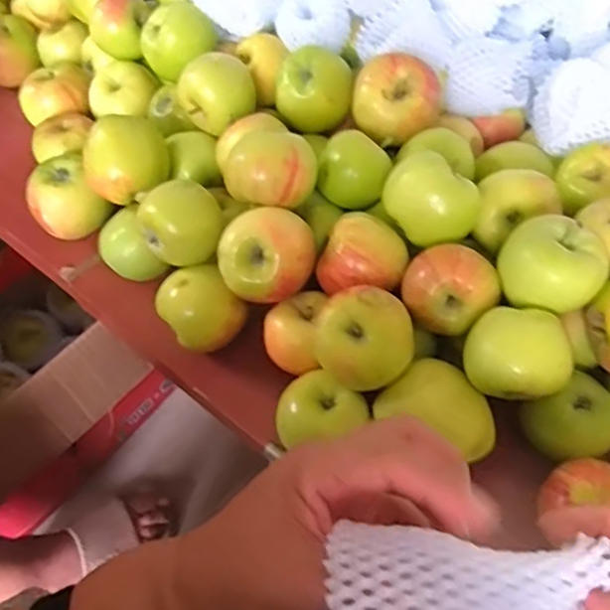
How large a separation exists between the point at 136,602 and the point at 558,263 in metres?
0.290

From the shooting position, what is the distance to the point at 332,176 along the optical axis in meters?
0.473

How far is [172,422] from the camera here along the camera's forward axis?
900 millimetres

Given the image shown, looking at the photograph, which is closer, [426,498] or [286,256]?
[426,498]

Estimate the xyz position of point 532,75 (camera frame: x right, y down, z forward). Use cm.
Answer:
(20.4, -20.6, 55.9)

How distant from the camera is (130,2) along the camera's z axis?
57.3cm

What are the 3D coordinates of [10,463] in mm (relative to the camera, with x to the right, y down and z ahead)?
(-326, 175, 689)

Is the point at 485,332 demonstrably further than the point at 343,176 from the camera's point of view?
No

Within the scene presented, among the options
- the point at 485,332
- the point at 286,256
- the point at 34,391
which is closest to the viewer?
the point at 485,332

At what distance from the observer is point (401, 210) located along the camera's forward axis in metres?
0.422

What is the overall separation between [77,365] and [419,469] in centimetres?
53.7

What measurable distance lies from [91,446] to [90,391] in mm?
112

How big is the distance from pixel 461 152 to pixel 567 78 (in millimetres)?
102

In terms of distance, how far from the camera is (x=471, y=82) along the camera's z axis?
524mm

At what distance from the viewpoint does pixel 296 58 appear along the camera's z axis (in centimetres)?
50.4

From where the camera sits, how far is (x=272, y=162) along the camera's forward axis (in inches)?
16.74

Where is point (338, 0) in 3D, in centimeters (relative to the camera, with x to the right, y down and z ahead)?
(2.8, -25.5, 52.2)

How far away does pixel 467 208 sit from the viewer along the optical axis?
41.8 centimetres

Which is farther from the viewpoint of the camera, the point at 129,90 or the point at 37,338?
the point at 37,338

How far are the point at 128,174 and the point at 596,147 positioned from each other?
357 mm

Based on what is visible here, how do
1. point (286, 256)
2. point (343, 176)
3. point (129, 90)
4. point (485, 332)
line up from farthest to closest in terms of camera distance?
point (129, 90) → point (343, 176) → point (286, 256) → point (485, 332)

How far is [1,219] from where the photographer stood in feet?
2.040

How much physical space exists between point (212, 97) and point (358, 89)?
0.391ft
